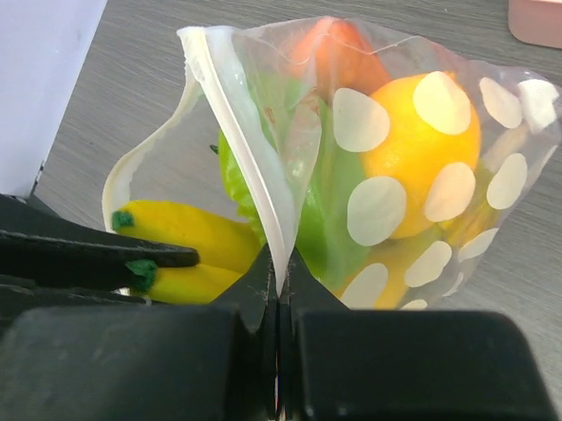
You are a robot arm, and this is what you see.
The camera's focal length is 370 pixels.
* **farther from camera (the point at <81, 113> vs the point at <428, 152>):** The point at <81, 113>
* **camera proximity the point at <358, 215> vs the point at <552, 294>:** The point at <358, 215>
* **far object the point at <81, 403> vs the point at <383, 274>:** The point at <383, 274>
